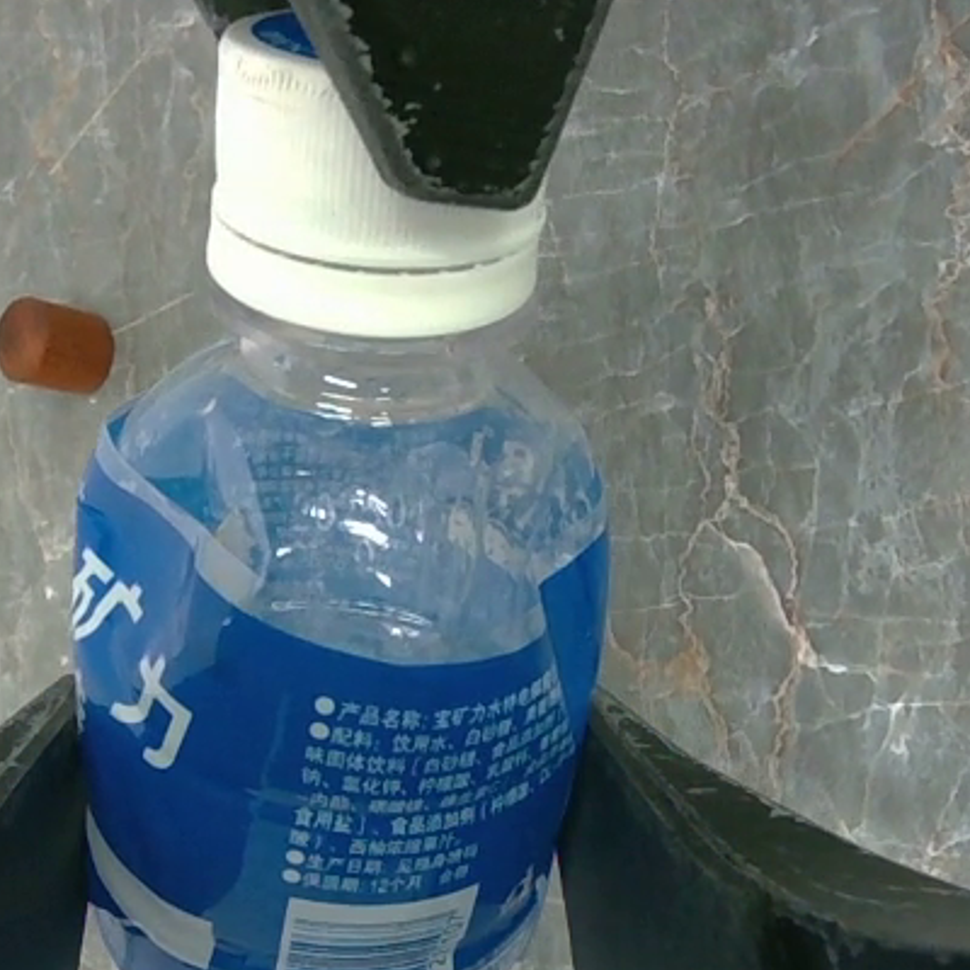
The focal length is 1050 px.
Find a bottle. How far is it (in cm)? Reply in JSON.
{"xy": [340, 546], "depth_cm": 9.5}
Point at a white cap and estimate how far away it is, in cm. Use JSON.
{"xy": [355, 260], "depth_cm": 8.5}
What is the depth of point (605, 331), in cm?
26.4
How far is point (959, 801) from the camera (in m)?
0.22
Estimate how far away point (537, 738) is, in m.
0.11
